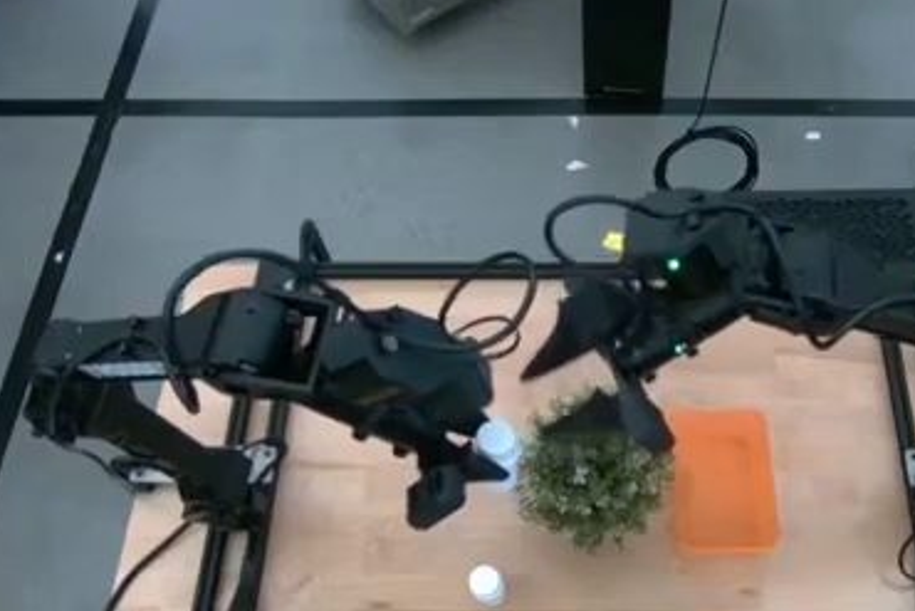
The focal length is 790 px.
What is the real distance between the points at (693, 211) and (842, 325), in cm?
14.9
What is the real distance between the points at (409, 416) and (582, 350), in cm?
16.5
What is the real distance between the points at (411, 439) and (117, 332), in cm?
23.5
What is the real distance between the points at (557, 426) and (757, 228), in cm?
22.4
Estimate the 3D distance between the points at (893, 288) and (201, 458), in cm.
72.8
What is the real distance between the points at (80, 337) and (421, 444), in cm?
27.4
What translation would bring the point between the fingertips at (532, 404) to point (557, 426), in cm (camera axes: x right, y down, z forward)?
2.2, 1.8, -2.9
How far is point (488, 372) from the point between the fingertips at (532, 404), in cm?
5.6
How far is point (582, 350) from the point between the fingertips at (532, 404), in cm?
6.7
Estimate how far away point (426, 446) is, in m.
0.656
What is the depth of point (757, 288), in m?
0.578
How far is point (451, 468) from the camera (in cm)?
62.3
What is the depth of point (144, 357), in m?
0.577
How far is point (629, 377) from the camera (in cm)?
64.1
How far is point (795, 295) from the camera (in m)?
0.583
